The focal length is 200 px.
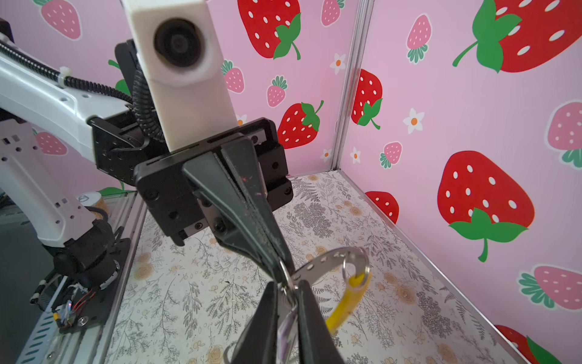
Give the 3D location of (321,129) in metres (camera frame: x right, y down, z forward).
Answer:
(0.137, -0.184, 0.834)

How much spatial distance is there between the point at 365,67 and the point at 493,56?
0.364 m

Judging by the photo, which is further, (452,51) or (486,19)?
(452,51)

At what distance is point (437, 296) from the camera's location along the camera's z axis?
466 mm

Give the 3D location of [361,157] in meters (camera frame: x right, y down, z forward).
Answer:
(0.282, -0.072, 0.778)

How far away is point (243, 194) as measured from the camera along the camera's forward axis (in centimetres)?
11.5

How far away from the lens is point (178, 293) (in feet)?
1.467

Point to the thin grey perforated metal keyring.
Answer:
(317, 261)

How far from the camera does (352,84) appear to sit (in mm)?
751

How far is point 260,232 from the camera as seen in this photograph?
0.099m

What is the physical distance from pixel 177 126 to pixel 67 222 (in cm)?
39.2

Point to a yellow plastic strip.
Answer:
(346, 302)

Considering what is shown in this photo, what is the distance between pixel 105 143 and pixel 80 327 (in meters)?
0.401

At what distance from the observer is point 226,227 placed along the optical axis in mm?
140

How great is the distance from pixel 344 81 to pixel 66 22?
30.78 inches

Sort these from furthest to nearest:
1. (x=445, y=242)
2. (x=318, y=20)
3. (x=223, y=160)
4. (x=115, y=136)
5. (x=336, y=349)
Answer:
(x=318, y=20) > (x=445, y=242) > (x=115, y=136) > (x=223, y=160) > (x=336, y=349)

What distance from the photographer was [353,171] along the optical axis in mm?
836

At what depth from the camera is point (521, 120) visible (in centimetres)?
36.6

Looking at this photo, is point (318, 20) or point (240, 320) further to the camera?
point (318, 20)
